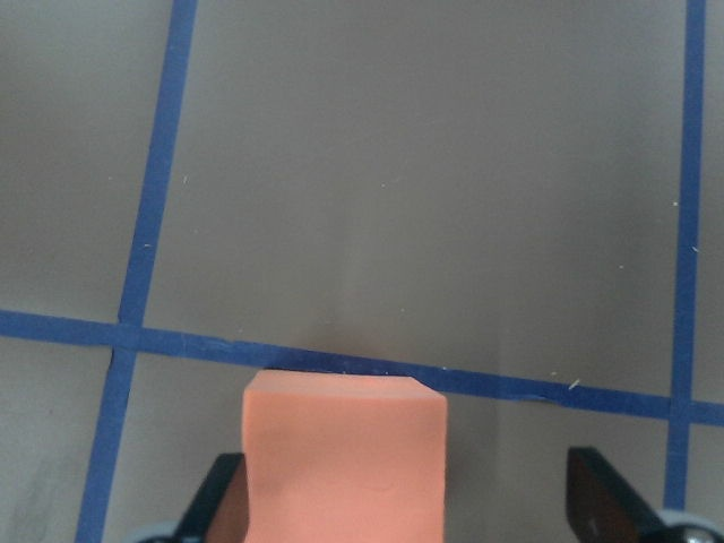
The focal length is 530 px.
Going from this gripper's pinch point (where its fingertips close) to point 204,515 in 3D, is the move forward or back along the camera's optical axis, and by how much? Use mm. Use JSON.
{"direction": "back", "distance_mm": 47}

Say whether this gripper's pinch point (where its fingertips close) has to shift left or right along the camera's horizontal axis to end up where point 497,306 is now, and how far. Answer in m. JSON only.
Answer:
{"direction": "right", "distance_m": 0.045}

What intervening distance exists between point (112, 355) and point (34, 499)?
0.060m

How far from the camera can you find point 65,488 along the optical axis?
0.200 metres

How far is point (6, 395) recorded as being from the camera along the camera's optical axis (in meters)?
0.201

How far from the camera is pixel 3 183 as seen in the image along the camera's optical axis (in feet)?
0.688

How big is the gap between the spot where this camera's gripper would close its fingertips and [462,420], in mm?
64

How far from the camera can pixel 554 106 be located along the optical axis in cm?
23.7

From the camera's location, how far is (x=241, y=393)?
21.0cm

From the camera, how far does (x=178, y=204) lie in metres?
0.215

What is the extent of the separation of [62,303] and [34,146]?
0.215 feet

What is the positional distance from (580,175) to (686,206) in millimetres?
52

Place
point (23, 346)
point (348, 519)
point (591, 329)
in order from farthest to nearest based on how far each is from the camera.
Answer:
1. point (591, 329)
2. point (23, 346)
3. point (348, 519)

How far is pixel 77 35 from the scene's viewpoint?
219 mm

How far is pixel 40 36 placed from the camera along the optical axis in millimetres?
218

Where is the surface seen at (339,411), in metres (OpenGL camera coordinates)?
(-0.007, -0.041, -0.155)

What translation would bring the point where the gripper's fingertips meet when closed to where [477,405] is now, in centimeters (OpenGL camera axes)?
(3.6, 0.3, -5.9)

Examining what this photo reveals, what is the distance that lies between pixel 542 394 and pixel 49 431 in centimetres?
19.8

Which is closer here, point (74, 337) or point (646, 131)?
point (74, 337)

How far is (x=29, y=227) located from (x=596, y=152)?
243 millimetres

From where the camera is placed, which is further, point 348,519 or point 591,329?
point 591,329

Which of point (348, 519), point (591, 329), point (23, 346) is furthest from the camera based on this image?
point (591, 329)

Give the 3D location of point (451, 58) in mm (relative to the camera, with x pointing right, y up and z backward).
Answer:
(40, 96, -234)

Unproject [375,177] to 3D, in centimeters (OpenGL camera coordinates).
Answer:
(0.5, 4.1, -22.5)

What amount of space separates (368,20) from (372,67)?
0.022 meters

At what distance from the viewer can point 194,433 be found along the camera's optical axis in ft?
0.680

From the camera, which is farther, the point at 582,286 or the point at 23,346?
the point at 582,286
